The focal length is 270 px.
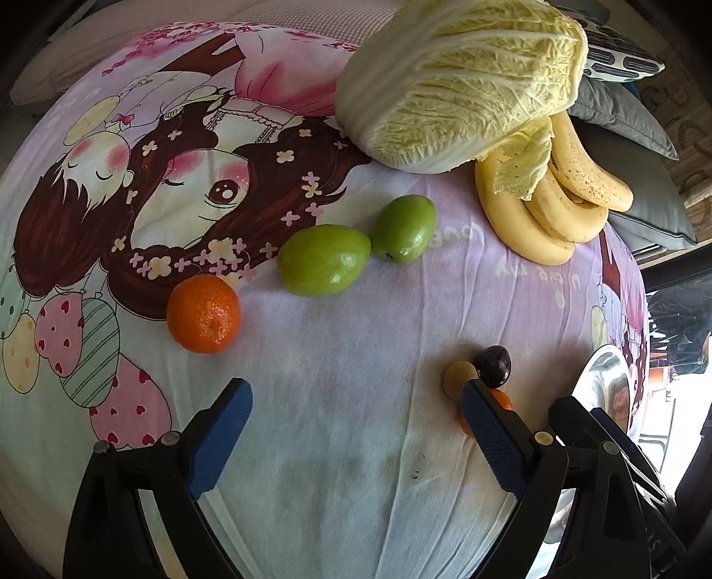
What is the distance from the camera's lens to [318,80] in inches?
7.76

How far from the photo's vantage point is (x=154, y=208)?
0.464 ft

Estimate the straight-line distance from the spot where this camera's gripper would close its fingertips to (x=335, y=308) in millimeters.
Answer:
49

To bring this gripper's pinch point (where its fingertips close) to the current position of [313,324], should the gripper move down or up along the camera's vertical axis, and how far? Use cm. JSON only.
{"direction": "up", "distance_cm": 2.4}

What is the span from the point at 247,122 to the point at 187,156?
5.3 cm

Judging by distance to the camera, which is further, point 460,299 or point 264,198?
point 460,299

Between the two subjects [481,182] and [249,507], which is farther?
[481,182]

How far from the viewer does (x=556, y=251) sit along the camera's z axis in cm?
20.9

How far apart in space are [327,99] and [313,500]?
31.6 centimetres

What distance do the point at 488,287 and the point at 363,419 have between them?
13.6cm

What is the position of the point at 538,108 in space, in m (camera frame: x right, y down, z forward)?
(0.093, -0.101, 0.088)

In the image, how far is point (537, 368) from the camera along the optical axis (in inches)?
7.73

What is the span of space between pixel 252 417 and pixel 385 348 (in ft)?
0.295

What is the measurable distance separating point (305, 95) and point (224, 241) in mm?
160

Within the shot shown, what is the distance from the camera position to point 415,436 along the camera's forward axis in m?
0.161

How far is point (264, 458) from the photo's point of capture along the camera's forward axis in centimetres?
13.5

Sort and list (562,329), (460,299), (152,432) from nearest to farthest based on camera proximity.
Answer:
(152,432) < (460,299) < (562,329)

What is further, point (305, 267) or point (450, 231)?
point (450, 231)

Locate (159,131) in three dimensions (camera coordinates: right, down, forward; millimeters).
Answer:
(-154, -138, 140)

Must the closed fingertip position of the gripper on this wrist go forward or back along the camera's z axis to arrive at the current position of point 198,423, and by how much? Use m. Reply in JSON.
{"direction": "back", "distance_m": 0.055}

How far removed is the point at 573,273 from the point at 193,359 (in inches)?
14.60

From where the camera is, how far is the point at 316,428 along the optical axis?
147 millimetres

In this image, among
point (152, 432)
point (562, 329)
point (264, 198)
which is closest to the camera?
point (152, 432)

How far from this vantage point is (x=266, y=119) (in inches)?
6.64

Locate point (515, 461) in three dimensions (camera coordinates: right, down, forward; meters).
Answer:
(0.049, 0.048, 0.063)

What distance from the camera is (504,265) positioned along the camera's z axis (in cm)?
20.7

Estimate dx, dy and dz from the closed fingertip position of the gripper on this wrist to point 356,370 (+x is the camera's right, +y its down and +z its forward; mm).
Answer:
(1, 4, 29)
